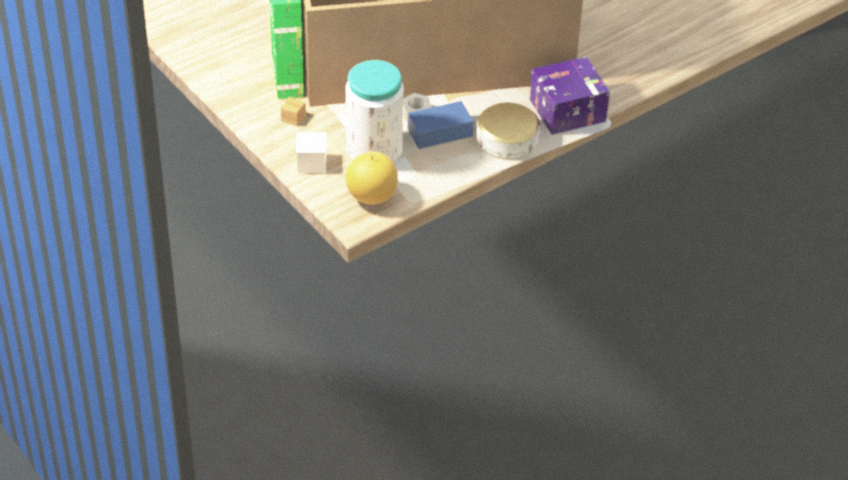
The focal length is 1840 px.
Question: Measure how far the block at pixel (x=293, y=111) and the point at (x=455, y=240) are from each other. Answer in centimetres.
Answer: The distance is about 109 cm.

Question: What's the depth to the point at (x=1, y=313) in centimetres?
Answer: I'd say 288 cm.

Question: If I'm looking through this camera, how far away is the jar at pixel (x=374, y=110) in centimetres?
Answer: Close to 241 cm.

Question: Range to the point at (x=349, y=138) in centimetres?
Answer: 247 cm from the camera.

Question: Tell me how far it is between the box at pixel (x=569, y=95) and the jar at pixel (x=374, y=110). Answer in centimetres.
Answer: ~29 cm

